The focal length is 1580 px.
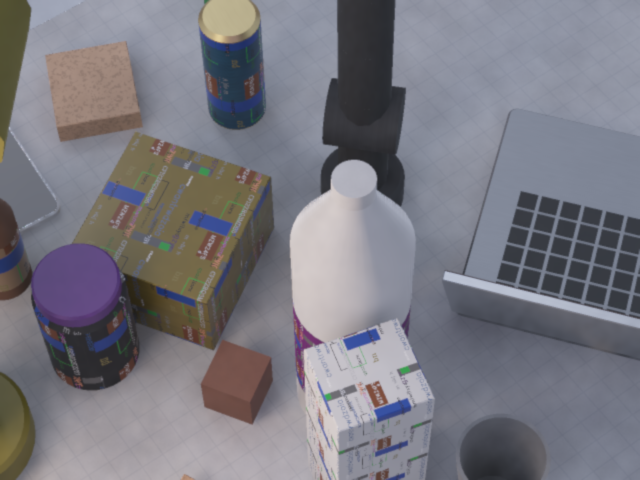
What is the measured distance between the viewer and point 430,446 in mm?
1277

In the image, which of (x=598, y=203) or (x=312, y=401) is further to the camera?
(x=598, y=203)

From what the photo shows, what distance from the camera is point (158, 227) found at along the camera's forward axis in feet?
4.24

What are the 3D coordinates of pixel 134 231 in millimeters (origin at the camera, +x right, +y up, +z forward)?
(-151, 7, 1290)

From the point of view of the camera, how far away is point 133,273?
1269 mm

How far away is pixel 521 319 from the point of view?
1.25m

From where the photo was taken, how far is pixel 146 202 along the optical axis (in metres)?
1.30

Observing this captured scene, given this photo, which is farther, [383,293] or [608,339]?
[608,339]

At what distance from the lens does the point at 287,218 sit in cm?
139.2

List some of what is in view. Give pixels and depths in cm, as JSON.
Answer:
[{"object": "can", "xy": [233, 62], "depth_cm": 135.2}, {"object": "cube", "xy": [237, 382], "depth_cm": 126.1}]

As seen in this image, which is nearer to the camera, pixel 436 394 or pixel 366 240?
pixel 366 240

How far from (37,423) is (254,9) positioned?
1.281 feet

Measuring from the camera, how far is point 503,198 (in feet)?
4.55

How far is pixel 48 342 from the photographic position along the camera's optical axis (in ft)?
4.11

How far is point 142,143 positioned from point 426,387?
15.11 inches

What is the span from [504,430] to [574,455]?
3.82 inches

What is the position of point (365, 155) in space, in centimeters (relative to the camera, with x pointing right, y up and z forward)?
(3.8, 7.0, 131.3)

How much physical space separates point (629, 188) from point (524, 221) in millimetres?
101
